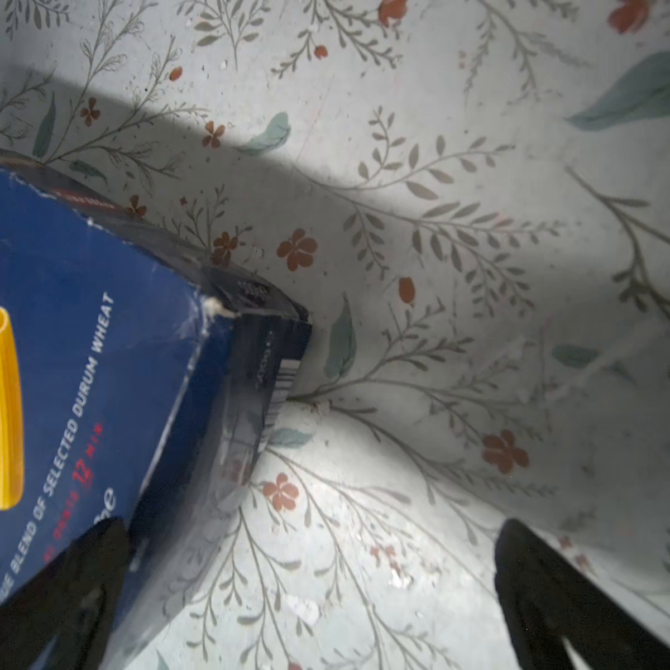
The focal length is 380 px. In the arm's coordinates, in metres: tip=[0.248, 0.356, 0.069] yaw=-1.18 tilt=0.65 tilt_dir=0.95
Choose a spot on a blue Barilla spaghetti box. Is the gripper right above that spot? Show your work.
Blue Barilla spaghetti box: pixel (41, 375)
Going straight down, the gripper lands at: (361, 474)
Gap right in the image ≈ -0.079 m
Gap up in the image ≈ 0.038 m
Image right, in the arm's axes = (cos(yaw), sin(yaw)) = (cos(-1.18), sin(-1.18)) = (0.381, -0.925)
Image up, in the arm's axes = (-sin(yaw), cos(yaw)) = (0.925, 0.381)
Move = gap right × image right + gap up × image up = -0.079 × (0.381, -0.925) + 0.038 × (0.925, 0.381) = (0.005, 0.088) m
New position = tip + move = (0.248, 0.356) + (0.005, 0.088) = (0.253, 0.444) m
Length of the move = √(0.005² + 0.088²) = 0.088 m
Lined up (within 0.02 m)? 0.088 ≥ 0.02, so no
